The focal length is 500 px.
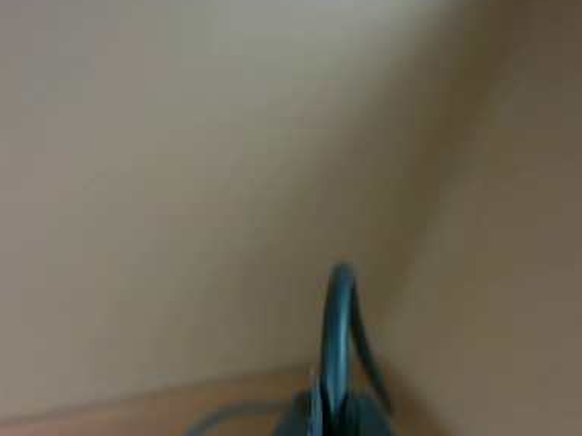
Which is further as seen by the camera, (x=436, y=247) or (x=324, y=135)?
(x=436, y=247)

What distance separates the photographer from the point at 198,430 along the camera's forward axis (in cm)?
64.2

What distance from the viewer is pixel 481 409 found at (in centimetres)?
68.3

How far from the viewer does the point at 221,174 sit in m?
0.563

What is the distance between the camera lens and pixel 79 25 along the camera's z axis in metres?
0.430

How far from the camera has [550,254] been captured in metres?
0.599

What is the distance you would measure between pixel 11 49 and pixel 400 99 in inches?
16.47

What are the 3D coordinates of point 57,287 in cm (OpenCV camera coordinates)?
(-24.0, 7.3, 53.5)

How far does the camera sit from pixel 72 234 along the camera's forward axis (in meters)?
0.516

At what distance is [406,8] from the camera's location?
1.849 ft

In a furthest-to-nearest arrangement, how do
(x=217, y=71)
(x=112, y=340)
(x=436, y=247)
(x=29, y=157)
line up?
(x=436, y=247) > (x=112, y=340) > (x=217, y=71) > (x=29, y=157)

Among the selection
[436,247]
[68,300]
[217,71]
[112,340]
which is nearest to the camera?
[217,71]

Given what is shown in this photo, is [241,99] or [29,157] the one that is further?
[241,99]

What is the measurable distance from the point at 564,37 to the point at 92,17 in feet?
1.732

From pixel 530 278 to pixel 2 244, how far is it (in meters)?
0.599

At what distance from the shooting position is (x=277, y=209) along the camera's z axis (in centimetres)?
62.4

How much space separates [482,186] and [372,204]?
15.9 cm

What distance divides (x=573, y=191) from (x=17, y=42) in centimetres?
59.2

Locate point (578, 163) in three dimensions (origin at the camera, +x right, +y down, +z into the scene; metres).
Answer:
(0.347, -0.066, 0.572)

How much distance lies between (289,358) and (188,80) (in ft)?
1.495

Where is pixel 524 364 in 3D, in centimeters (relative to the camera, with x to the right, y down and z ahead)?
(30.9, 19.4, 62.6)

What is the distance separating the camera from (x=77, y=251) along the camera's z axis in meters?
0.527

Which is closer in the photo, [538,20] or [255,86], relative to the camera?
[255,86]
